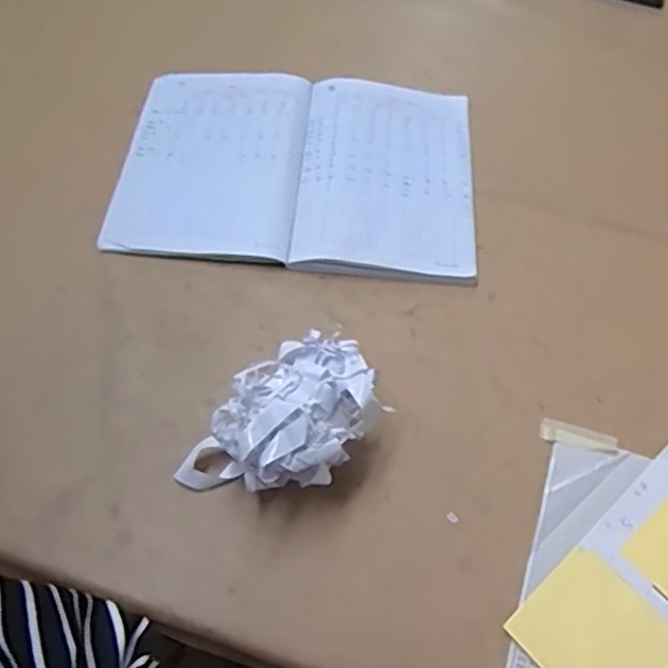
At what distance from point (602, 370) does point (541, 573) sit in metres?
0.19

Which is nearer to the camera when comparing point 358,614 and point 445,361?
point 358,614

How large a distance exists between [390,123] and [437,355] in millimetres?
271

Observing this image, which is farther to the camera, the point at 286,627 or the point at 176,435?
the point at 176,435

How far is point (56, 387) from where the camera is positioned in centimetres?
55.9

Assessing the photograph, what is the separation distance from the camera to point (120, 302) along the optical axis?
60.5cm

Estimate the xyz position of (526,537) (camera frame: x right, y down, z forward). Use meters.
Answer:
(0.137, 0.145, 0.506)

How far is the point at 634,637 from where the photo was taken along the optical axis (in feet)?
1.54

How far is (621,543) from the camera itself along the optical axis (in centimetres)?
50.6

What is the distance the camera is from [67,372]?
564 mm

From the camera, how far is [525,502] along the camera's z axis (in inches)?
20.55

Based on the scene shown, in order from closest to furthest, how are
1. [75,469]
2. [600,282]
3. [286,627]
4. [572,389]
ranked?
[286,627], [75,469], [572,389], [600,282]

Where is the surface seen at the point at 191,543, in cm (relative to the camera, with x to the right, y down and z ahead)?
(-9.9, 14.6, 49.3)

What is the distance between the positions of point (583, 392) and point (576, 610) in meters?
0.17

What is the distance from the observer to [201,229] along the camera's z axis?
64.0 cm

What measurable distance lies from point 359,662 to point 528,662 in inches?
4.31

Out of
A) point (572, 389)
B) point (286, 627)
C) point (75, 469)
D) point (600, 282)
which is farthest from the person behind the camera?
point (600, 282)

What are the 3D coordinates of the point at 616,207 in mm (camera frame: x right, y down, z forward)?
(279, -125, 699)

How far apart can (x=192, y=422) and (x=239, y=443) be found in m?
0.10

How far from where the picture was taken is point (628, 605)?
481mm

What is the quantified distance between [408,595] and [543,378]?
0.697 feet

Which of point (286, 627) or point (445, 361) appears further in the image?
point (445, 361)

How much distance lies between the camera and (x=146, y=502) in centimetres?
50.9
